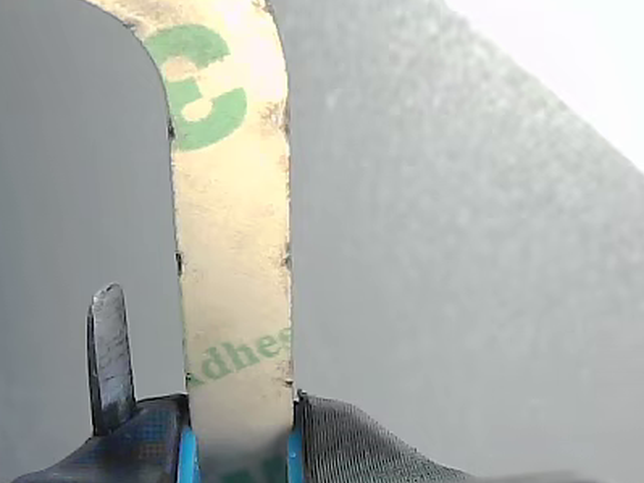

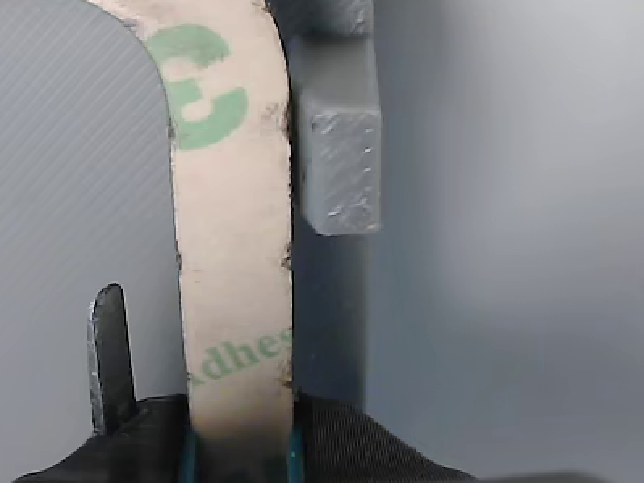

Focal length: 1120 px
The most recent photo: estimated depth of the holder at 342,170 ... 9.9 cm
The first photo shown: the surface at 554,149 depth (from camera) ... 23.2 cm
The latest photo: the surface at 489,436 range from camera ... 20.4 cm
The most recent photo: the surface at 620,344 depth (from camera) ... 19.4 cm
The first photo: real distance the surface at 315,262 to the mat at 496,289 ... 4.1 cm
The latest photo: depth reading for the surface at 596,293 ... 18.9 cm
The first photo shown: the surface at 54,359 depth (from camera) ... 23.9 cm
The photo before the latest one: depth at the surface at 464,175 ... 23.2 cm
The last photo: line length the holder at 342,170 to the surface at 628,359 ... 11.4 cm
